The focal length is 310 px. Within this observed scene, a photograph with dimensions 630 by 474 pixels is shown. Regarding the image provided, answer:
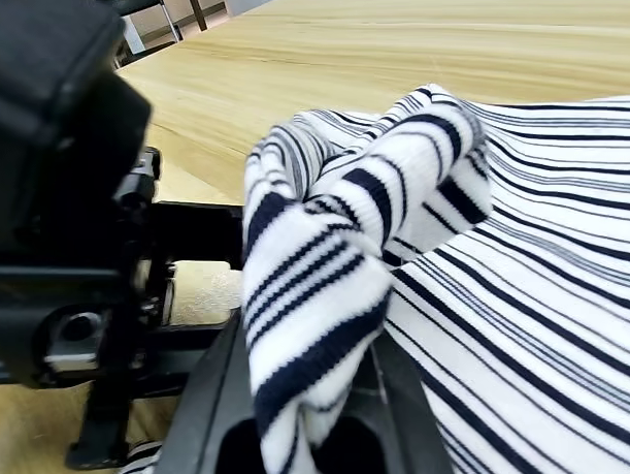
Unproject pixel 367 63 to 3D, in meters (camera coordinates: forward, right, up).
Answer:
(0.355, 0.057, 0.188)

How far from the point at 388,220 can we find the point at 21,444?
0.199 m

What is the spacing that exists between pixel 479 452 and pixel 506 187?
135mm

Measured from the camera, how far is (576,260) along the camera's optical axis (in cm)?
14.3

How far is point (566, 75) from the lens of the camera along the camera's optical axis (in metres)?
0.248

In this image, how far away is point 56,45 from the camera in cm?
7.5

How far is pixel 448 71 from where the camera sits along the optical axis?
301mm

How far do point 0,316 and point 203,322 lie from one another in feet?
0.288

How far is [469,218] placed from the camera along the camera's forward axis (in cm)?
8.7

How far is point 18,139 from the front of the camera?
69 mm

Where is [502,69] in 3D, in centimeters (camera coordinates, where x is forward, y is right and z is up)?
(28.1, 16.1, 14.3)

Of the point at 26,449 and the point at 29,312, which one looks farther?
the point at 26,449

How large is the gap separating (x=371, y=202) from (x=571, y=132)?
0.201 metres

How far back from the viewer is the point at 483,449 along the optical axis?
0.109 metres

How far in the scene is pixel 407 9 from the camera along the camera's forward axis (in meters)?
0.451

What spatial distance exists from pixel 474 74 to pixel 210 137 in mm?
247

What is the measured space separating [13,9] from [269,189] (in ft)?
0.238

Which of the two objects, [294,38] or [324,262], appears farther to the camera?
[294,38]

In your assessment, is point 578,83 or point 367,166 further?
point 578,83

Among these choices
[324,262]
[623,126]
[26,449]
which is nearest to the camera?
[324,262]

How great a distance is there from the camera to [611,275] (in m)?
0.136

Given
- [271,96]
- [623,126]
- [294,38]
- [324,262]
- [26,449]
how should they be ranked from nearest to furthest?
[324,262], [26,449], [623,126], [271,96], [294,38]

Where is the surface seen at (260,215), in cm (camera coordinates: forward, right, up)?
(6.6, -1.2, 0.5)
